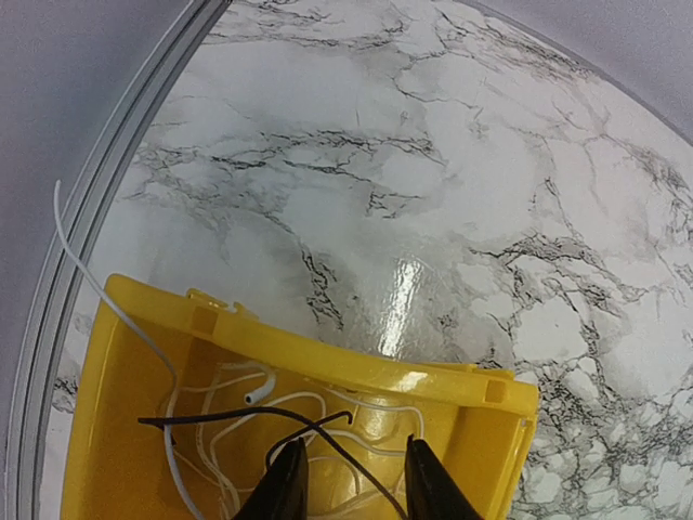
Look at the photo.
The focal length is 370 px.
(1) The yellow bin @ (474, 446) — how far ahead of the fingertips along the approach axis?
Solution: Approx. 4.3 centimeters.
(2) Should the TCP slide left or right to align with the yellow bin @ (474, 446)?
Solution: Confirmed: right.
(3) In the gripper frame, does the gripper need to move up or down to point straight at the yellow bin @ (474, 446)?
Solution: It's down in the gripper's frame.
